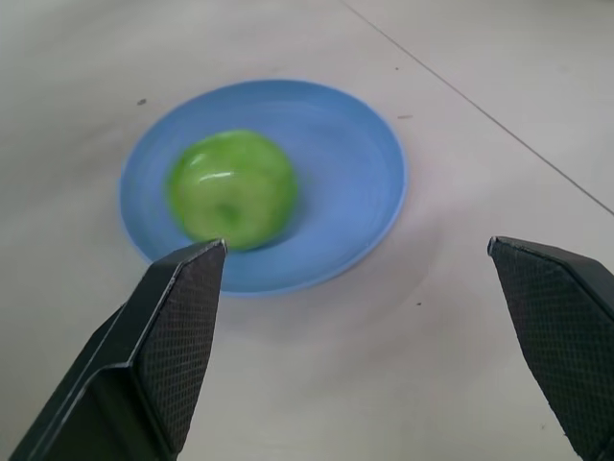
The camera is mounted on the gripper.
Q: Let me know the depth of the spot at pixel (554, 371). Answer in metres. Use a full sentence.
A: The camera sees the spot at pixel (554, 371) at a depth of 0.076 m.
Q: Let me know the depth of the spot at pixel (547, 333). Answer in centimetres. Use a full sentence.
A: In camera coordinates, the spot at pixel (547, 333) has a depth of 7.8 cm.
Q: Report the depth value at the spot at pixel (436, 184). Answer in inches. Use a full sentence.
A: The distance from the camera to the spot at pixel (436, 184) is 10.6 in.
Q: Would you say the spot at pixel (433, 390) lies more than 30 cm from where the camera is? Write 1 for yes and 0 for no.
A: 0
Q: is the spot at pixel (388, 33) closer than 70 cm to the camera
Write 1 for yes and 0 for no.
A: 1
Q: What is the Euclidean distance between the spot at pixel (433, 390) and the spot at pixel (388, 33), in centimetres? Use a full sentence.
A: The actual distance between the spot at pixel (433, 390) and the spot at pixel (388, 33) is close to 34.7 cm.
